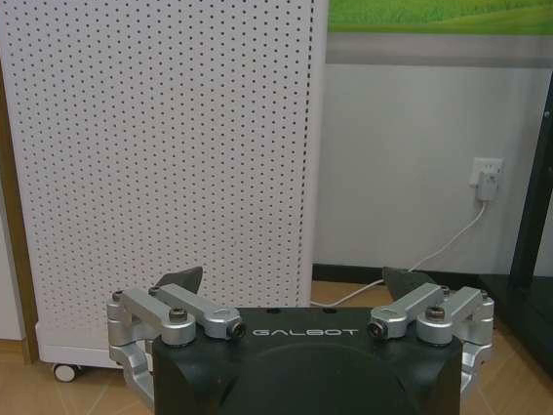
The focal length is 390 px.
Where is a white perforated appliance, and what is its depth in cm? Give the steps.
Position in the image: (154, 141)
Endpoints: (16, 156), (317, 156)
Apparent size = 317 - 16 = 301 px
True size: about 54.0 cm
Depth = focal length * true size / apparent size = 390 * 54.0 / 301 = 70.0 cm
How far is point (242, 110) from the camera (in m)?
0.634
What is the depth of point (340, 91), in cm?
112.2
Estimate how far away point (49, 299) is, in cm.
76.4
